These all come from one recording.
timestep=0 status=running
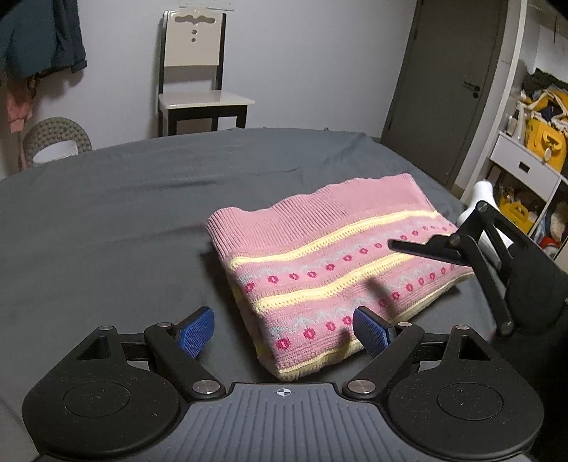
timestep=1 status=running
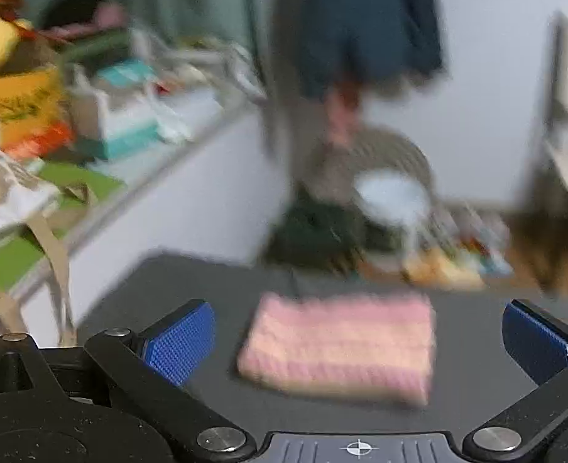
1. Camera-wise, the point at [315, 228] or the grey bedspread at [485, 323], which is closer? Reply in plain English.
That's the grey bedspread at [485, 323].
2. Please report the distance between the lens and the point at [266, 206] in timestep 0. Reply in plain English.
33.3cm from the camera.
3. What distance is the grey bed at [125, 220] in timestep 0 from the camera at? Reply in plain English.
The depth is 27.3cm.
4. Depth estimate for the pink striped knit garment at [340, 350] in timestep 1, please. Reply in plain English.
It's 65.5cm away.
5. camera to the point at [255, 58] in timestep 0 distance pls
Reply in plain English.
132.9cm from the camera.
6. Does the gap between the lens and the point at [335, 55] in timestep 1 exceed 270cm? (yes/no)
No.
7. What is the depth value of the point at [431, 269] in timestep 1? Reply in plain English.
156.3cm, roughly.
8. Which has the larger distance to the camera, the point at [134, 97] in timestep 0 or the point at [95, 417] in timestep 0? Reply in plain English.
That would be the point at [134, 97] in timestep 0.
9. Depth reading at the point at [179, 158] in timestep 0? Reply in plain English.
Roughly 40.0cm from the viewpoint.
